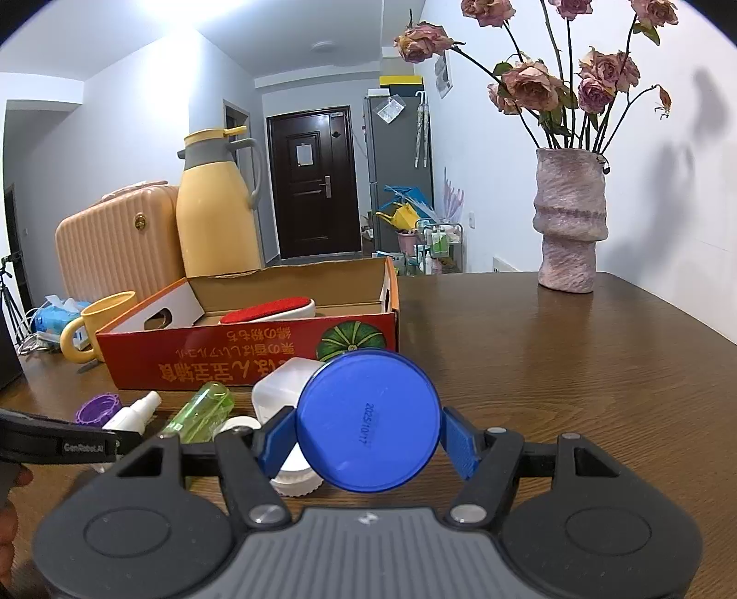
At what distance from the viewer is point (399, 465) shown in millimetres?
126

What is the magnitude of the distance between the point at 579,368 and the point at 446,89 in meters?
2.22

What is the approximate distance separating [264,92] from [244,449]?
516.4cm

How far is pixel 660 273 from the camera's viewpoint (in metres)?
0.46

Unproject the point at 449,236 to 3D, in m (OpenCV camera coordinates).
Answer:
(0.473, -0.571, 1.935)

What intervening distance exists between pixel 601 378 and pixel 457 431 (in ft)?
0.82

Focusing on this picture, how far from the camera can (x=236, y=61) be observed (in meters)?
2.82

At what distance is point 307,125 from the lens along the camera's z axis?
3.98 metres

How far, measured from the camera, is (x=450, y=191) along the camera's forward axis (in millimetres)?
2165

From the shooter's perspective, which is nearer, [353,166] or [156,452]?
[156,452]

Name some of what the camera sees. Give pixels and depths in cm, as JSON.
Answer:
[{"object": "round glossy blue lid", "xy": [369, 419], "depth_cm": 13.4}]

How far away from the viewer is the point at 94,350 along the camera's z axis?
383mm

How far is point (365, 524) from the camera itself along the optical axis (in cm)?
5.4

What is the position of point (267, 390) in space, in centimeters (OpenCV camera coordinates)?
(-7.4, 4.2, 23.9)

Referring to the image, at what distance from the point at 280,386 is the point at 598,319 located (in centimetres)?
42.2

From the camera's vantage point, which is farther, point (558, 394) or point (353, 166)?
point (353, 166)

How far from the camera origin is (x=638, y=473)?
0.546 feet

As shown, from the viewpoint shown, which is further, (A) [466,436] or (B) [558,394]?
(B) [558,394]
